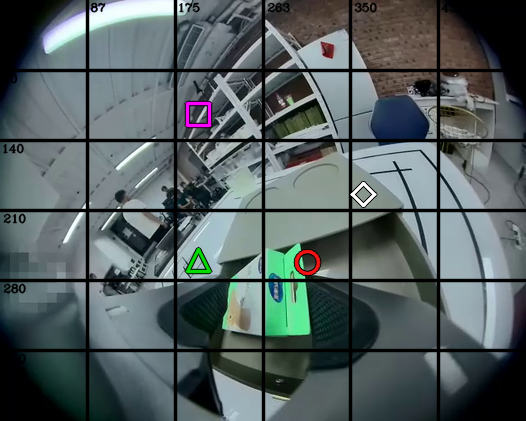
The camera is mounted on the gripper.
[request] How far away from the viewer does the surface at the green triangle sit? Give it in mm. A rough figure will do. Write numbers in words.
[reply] Three hundred nineteen millimetres.
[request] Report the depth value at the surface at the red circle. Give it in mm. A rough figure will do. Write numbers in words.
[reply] One hundred forty-two millimetres.
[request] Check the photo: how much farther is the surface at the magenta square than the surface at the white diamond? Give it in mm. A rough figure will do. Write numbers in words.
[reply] Two thousand four hundred three millimetres.
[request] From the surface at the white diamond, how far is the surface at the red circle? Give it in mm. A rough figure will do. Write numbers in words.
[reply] One hundred two millimetres.
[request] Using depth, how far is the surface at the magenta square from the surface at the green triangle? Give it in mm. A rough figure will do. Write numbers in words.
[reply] Three thousand eight hundred forty-five millimetres.
